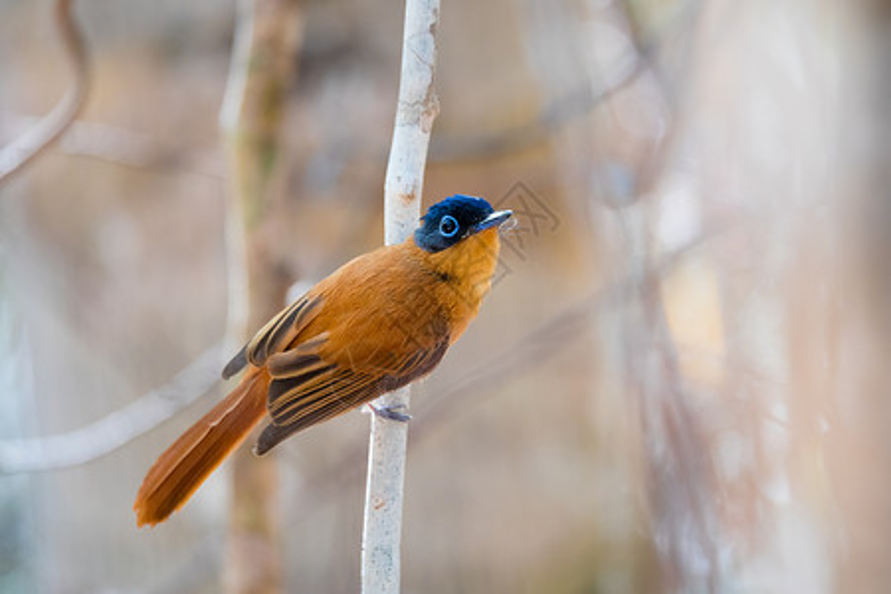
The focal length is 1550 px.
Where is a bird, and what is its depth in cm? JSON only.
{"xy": [343, 345], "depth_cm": 50.3}
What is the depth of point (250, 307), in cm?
73.7
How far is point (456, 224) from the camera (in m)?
0.460
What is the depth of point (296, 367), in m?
0.505
